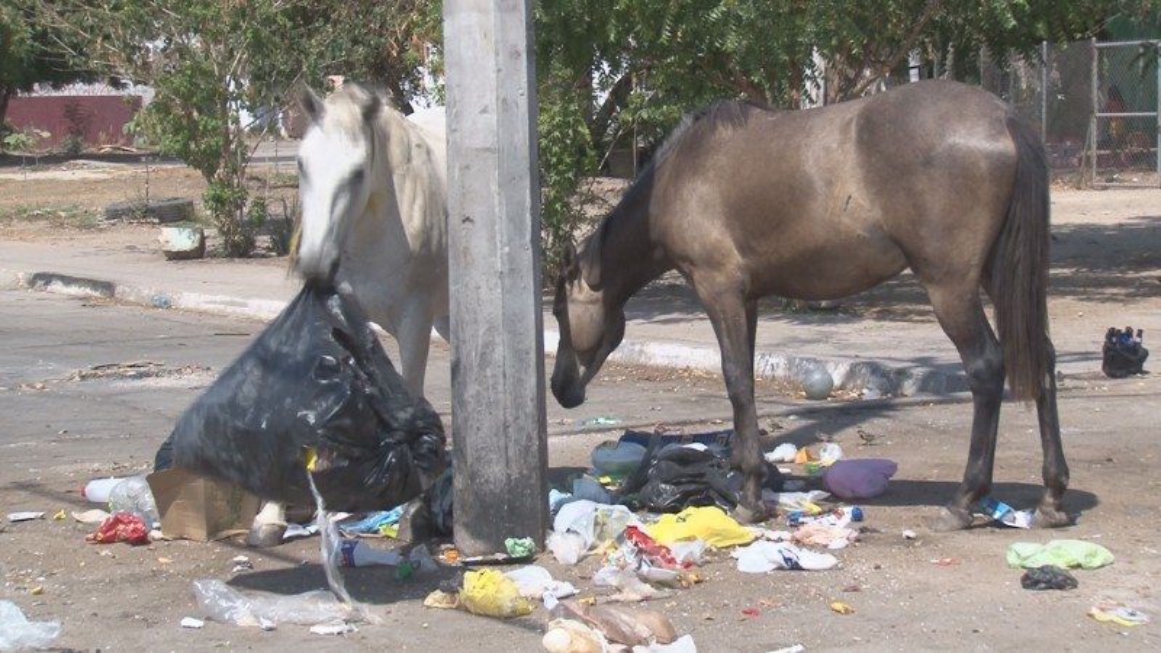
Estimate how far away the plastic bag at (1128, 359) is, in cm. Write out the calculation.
Opposite edges: (1102, 355), (1148, 355)
Actual span ≈ 30.1 cm
Span in pixels = 1148 − 1102 = 46 px
Focal length ≈ 1630 px
Depth = focal length × actual span / span in pixels = 1630 × 30.1 / 46 = 1066.6 cm
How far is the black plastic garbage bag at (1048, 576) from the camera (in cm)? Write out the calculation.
Opposite edges: (1020, 579), (1077, 580)
Actual span ≈ 21.1 cm
Span in pixels = √((1077 − 1020)² + (580 − 579)²) = 57 px
Depth = focal length × actual span / span in pixels = 1630 × 21.1 / 57 = 603.4 cm
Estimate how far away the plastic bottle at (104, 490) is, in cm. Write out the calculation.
Opposite edges: (81, 493), (126, 478)
Actual span ≈ 23.1 cm
Span in pixels = √((126 − 81)² + (493 − 478)²) = 47 px
Depth = focal length × actual span / span in pixels = 1630 × 23.1 / 47 = 801.1 cm
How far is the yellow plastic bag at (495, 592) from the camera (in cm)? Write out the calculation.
Opposite edges: (458, 595), (531, 605)
Actual span ≈ 26.5 cm
Span in pixels = √((531 − 458)² + (605 − 595)²) = 74 px
Depth = focal length × actual span / span in pixels = 1630 × 26.5 / 74 = 583.7 cm
